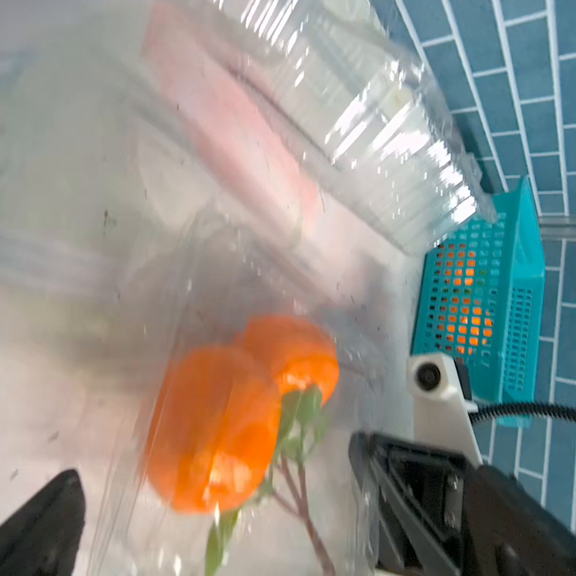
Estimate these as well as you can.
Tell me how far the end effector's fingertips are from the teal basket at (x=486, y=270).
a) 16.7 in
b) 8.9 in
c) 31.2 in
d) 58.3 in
a
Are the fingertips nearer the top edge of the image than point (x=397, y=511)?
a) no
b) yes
b
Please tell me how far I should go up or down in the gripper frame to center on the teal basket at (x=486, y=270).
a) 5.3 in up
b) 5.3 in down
b
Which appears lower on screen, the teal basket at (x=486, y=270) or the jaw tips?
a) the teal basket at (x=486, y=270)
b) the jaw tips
b
